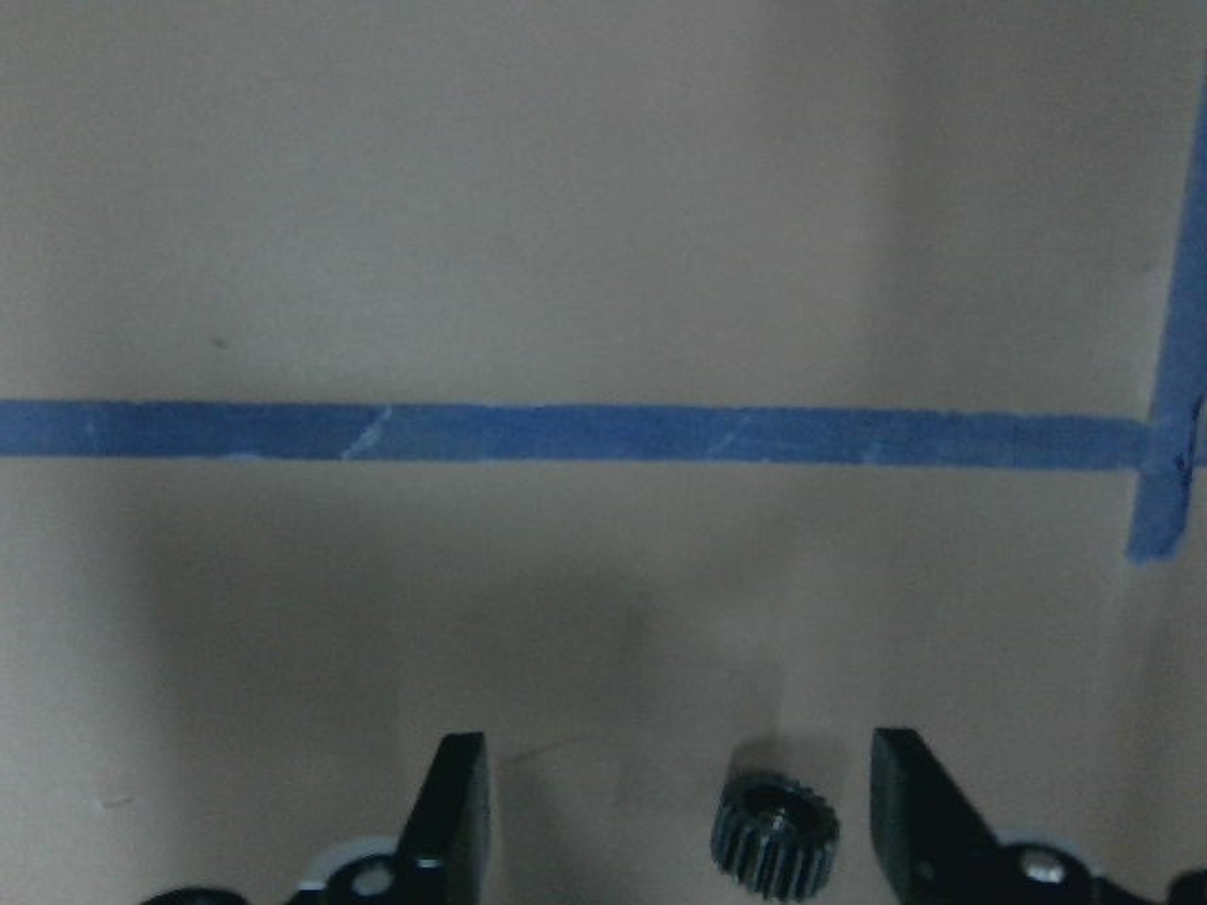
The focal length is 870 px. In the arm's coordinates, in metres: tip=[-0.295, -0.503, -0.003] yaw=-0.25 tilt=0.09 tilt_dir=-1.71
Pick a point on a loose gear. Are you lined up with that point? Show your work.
Loose gear: pixel (772, 839)
Spot straight below the gripper: (674, 753)
Error right in the picture: about 0.016 m
Error up in the picture: about -0.009 m
Picture right, in the arm's axes = (cos(yaw), sin(yaw)) = (cos(-0.25), sin(-0.25)) = (0.969, -0.247)
Picture up, in the arm's axes = (-sin(yaw), cos(yaw)) = (0.247, 0.969)
Move = error right * picture right + error up * picture up = 0.016 * (0.969, -0.247) + (-0.009) * (0.247, 0.969) = (0.013, -0.013) m
New position = tip + move = (-0.295, -0.503) + (0.013, -0.013) = (-0.282, -0.516) m
Length of the move = sqrt(0.013^2 + (-0.013)^2) = 0.018 m
Lined up (within 0.02 m)? 0.018 < 0.02, so yes
